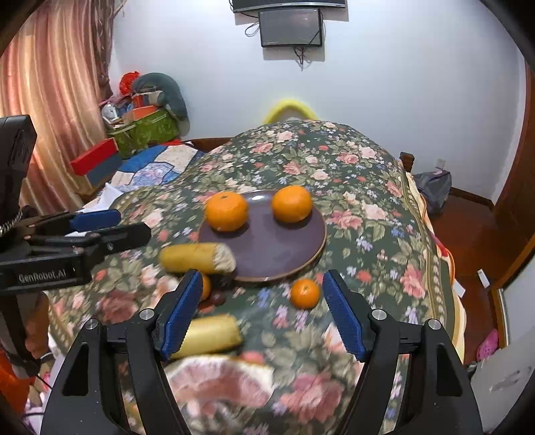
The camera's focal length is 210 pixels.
**Question:** What's the range from the camera to the dark purple plate? No need to be exact.
**Answer:** 296 millimeters

**Question:** Does a 29 millimeters opening suffice to grasp the tangerine seen at (227, 209) across its width?
**Answer:** no

**Question:** Pick the farther one: the grey bag seen at (433, 186) or the tangerine seen at (227, 209).
**Answer:** the grey bag

